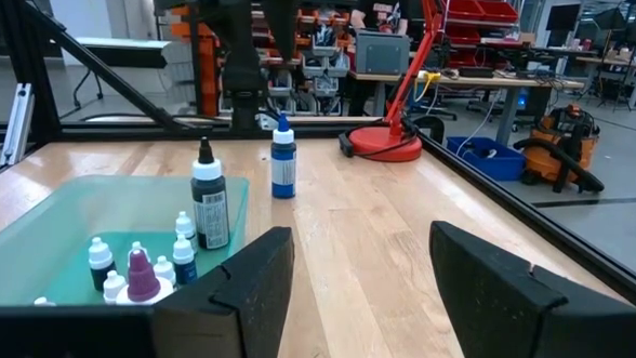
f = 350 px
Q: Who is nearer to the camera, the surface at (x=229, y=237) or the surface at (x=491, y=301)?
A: surface at (x=491, y=301)
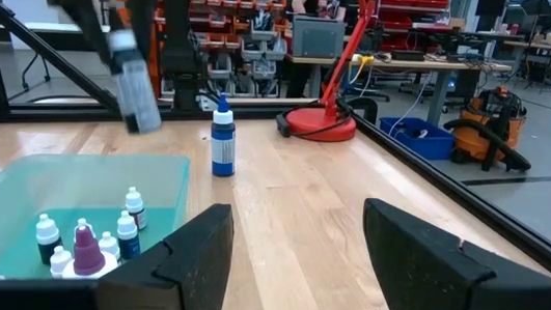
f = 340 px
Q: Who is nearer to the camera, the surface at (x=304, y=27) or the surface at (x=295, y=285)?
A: surface at (x=295, y=285)
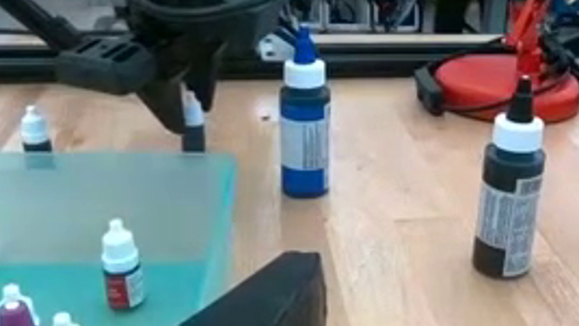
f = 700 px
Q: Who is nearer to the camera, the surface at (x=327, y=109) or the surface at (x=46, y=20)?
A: surface at (x=327, y=109)
